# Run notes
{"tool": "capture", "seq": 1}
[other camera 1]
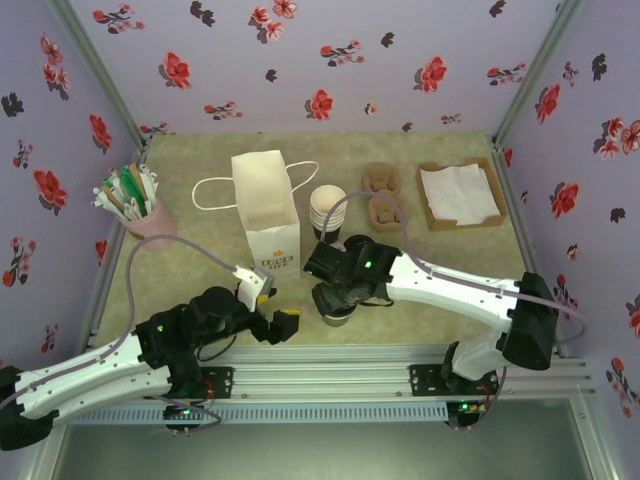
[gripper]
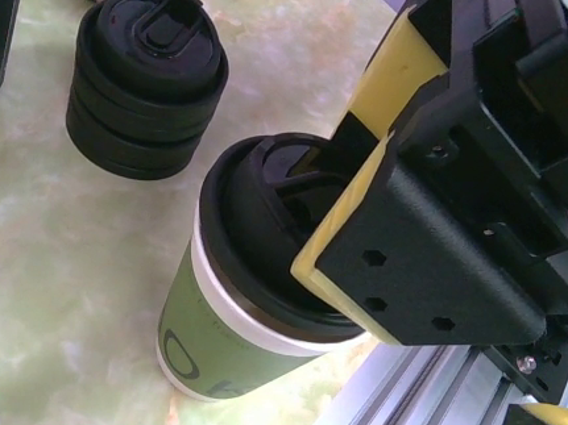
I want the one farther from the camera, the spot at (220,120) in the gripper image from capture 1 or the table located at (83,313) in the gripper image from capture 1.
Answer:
spot at (220,120) in the gripper image from capture 1
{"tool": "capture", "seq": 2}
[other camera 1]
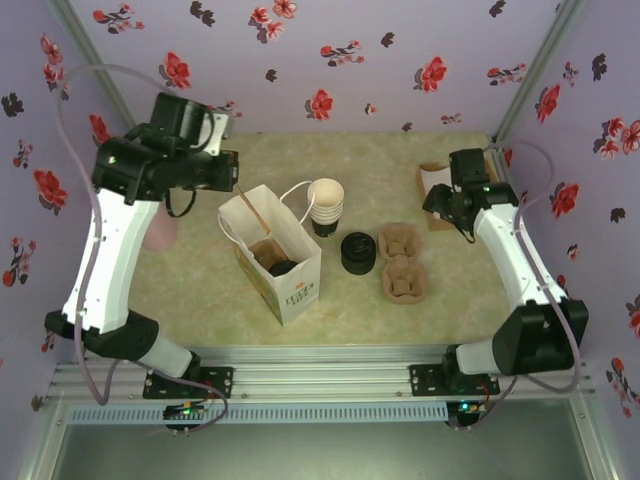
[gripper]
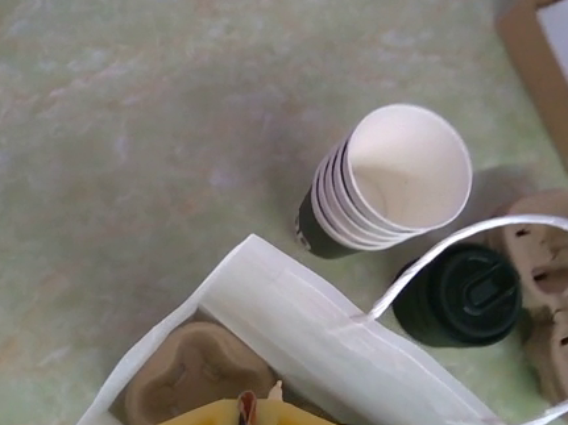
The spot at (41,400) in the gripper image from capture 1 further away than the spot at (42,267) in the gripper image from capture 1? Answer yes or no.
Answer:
No
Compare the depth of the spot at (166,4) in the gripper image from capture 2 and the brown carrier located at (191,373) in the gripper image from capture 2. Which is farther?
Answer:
spot at (166,4) in the gripper image from capture 2
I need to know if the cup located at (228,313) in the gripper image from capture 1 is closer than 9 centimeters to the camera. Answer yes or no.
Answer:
No
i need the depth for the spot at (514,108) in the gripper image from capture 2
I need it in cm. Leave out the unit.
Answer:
61.2
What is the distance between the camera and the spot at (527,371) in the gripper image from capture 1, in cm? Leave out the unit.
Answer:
38.2
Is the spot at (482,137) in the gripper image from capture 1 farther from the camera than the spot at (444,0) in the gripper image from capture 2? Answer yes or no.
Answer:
No
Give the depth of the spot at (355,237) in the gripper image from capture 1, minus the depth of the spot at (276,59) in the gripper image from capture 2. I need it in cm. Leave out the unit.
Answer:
-43.5
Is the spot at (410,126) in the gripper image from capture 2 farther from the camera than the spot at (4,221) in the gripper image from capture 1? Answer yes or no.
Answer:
Yes
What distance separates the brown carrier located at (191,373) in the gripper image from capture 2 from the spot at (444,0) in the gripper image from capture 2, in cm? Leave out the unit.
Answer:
51.1
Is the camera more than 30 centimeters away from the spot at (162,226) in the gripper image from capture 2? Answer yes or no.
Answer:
Yes
